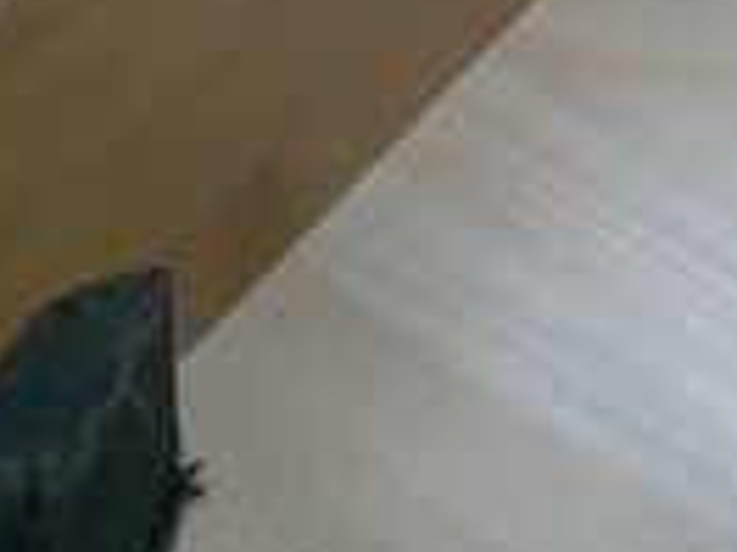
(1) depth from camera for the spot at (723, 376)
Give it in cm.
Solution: 16.7
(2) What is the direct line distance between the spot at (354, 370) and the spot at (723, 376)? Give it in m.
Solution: 0.051
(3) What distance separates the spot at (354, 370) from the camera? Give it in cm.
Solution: 17.3
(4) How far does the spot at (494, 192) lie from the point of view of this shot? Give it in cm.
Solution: 18.7
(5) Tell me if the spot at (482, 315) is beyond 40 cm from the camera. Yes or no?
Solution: no
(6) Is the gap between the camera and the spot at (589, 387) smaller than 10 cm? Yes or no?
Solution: no
